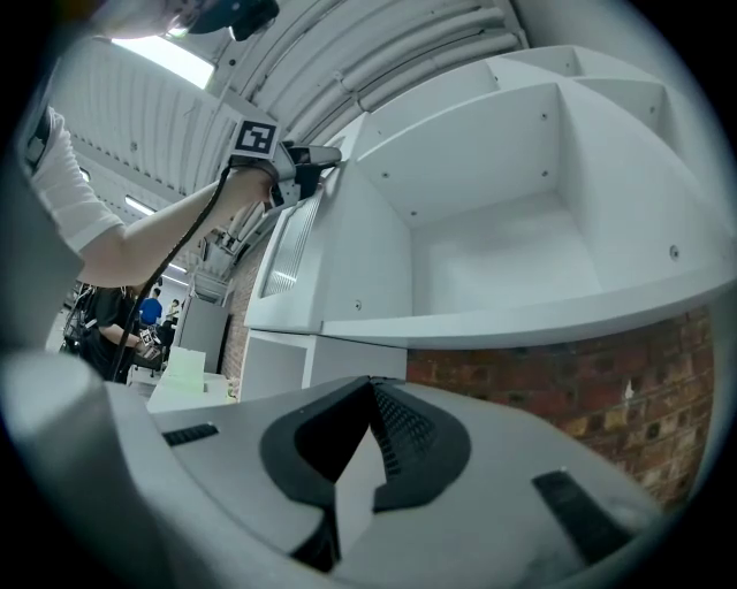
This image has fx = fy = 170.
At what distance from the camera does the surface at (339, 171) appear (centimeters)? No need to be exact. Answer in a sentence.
In camera coordinates, the surface at (339, 171) has a depth of 28 cm.

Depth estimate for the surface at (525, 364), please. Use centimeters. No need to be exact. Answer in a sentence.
The surface at (525, 364) has a depth from the camera of 27 cm.

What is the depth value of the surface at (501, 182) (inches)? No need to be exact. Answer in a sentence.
The distance from the camera to the surface at (501, 182) is 11 in.

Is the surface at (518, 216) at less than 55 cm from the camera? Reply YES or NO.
YES

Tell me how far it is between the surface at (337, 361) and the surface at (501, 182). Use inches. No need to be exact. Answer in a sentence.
The 3D distance between the surface at (337, 361) and the surface at (501, 182) comes to 18 in.

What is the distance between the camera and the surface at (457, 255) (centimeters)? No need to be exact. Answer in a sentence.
The surface at (457, 255) has a depth from the camera of 37 cm.

